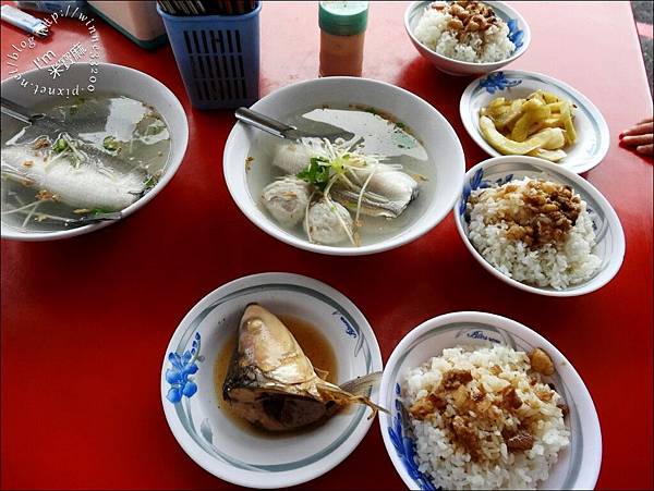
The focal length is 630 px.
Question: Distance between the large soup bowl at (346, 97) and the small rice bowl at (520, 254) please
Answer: 18 centimetres

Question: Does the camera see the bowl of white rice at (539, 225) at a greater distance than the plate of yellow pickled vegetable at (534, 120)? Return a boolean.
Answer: false

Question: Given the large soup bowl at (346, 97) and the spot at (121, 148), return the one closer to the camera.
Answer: the spot at (121, 148)

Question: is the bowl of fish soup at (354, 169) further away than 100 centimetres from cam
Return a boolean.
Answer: false

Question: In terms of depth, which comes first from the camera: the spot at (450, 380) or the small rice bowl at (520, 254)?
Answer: the spot at (450, 380)

